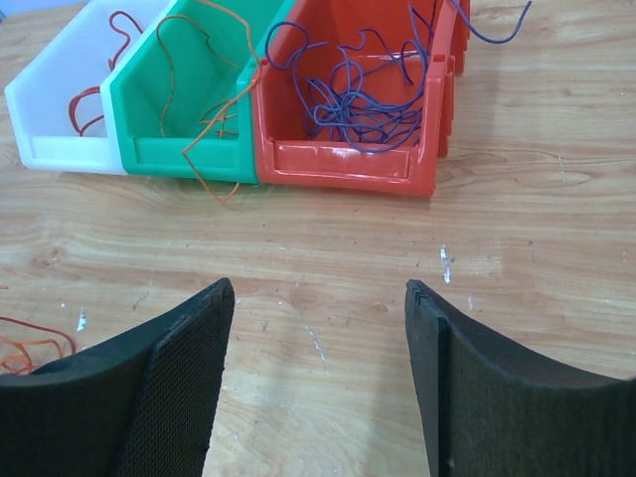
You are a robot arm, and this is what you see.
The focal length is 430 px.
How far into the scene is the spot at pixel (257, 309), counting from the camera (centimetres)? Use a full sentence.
Along the camera's viewing axis, the spot at pixel (257, 309) is 27 cm out.
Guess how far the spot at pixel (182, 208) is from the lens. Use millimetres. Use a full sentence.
From the lens, the spot at pixel (182, 208) is about 345 mm away.
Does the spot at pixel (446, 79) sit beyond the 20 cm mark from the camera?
Yes.
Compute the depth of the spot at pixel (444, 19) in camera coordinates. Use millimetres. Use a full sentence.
The distance from the camera to the spot at pixel (444, 19) is 257 mm.
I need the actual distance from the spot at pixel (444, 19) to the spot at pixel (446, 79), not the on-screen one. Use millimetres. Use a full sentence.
As the crow flies, the spot at pixel (444, 19) to the spot at pixel (446, 79) is 48 mm.
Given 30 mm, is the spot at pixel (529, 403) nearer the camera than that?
No.
